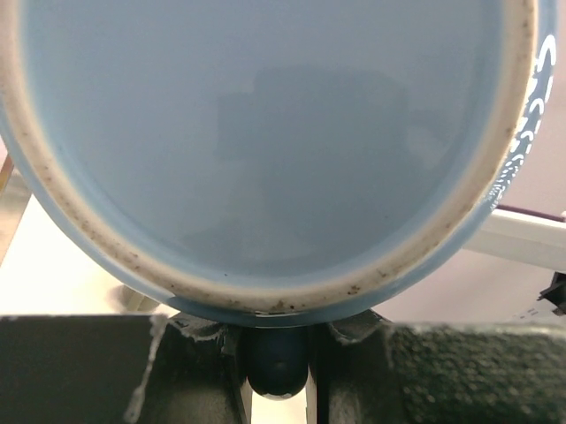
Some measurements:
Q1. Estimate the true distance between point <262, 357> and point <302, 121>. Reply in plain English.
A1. Approximately 55 millimeters.

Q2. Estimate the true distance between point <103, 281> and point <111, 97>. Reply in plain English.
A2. Approximately 535 millimeters.

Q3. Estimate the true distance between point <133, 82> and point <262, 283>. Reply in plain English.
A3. Approximately 44 millimeters.

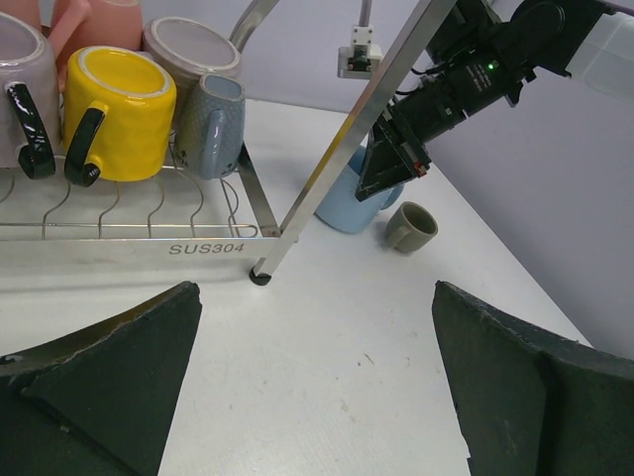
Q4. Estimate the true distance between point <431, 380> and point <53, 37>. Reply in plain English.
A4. Approximately 499 millimeters.

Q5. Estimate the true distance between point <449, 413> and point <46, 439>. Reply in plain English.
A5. Approximately 433 millimeters.

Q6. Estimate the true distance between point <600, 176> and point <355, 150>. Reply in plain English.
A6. Approximately 600 millimeters.

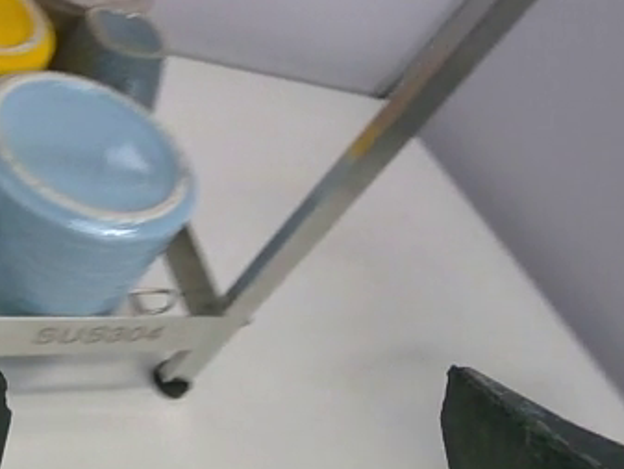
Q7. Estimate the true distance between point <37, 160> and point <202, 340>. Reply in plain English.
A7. Approximately 141 millimeters.

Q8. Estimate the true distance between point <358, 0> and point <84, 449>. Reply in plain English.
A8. Approximately 626 millimeters.

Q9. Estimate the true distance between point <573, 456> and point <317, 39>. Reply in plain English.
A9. Approximately 787 millimeters.

